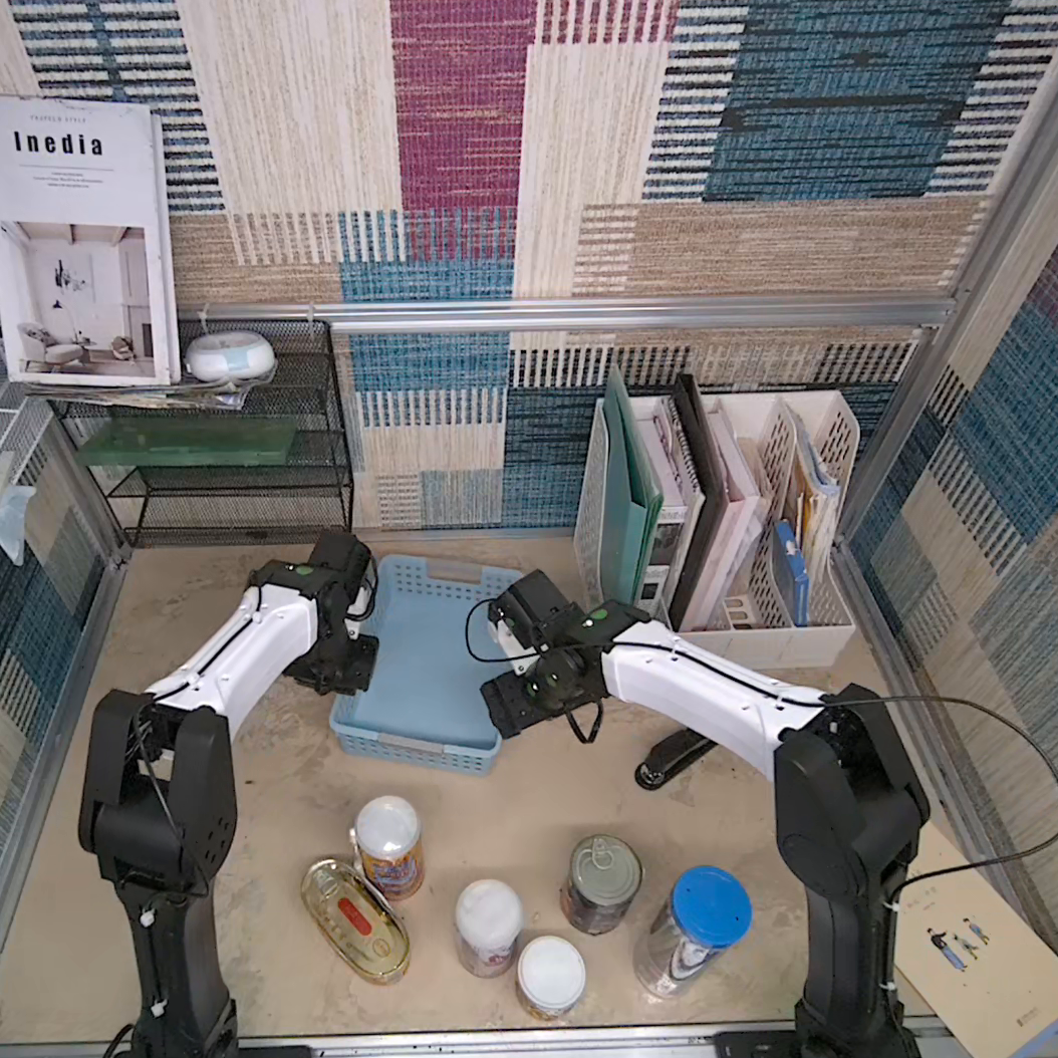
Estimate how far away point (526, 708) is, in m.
0.836
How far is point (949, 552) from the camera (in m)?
1.017
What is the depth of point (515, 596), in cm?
75.9
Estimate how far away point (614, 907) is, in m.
0.775
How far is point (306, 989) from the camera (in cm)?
81.1
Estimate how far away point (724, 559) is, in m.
0.973
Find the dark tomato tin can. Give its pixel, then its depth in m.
(605, 875), 0.784 m
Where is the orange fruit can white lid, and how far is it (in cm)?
(552, 970), 75.9 cm
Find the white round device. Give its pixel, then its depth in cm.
(219, 355), 87.1 cm
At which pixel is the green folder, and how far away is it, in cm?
(631, 503), 83.0 cm
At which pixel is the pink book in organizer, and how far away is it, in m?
(729, 571), 0.993 m
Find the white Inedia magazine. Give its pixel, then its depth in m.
(86, 269), 0.794 m
